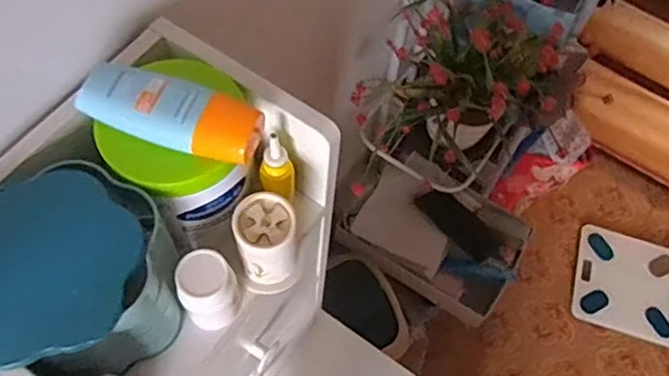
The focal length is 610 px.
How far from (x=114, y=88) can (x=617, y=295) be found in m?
1.541

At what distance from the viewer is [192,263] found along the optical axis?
361mm

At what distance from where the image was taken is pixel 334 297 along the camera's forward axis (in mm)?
1113

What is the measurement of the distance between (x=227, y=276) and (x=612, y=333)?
1444mm

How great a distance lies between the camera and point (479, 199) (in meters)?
1.202

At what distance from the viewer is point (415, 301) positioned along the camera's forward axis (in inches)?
49.40

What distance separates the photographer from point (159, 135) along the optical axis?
13.60 inches

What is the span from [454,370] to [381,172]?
57.4 cm

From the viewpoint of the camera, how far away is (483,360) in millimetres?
1468

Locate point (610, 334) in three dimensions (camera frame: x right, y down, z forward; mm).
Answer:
(701, 373, 1550)

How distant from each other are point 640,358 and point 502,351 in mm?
358

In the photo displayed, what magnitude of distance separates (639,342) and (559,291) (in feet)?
0.747

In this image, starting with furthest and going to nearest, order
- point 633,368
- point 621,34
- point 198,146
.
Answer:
1. point 633,368
2. point 621,34
3. point 198,146

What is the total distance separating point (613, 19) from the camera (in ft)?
4.471

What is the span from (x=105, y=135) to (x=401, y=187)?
858mm

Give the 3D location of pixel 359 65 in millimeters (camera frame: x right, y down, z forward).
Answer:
(35, -172, 861)

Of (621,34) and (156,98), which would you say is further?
(621,34)

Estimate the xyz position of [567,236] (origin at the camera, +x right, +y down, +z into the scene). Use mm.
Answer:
(642, 133, 1681)

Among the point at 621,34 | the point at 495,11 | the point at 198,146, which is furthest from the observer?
the point at 621,34

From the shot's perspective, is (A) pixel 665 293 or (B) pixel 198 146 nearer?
(B) pixel 198 146

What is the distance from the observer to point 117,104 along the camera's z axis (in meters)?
0.347

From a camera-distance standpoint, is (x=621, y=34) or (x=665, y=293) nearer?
(x=621, y=34)

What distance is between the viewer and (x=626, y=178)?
1.707 meters
